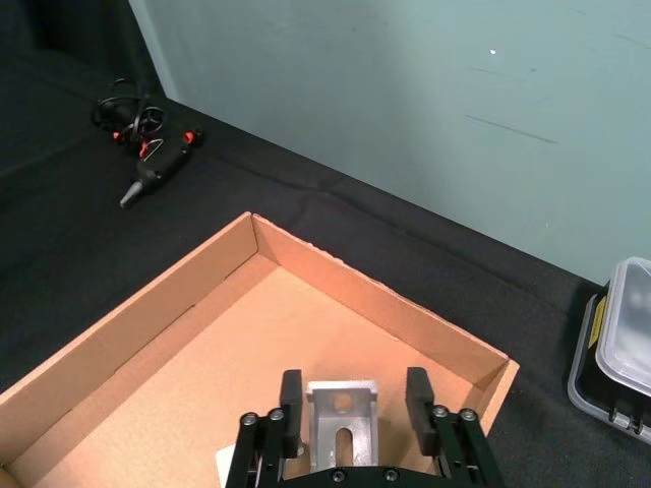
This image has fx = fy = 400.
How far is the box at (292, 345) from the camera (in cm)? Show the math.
Physical size ~ 23.4 cm
Opposite edges: (42, 364), (465, 332)
Size in pixels = sqrt((465 - 42)**2 + (364 - 332)**2) = 424 px
Depth = focal length * physical size / size in pixels = 400 * 23.4 / 424 = 22.1 cm
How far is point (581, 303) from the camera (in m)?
0.287
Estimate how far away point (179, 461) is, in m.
0.216
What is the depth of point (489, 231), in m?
0.672
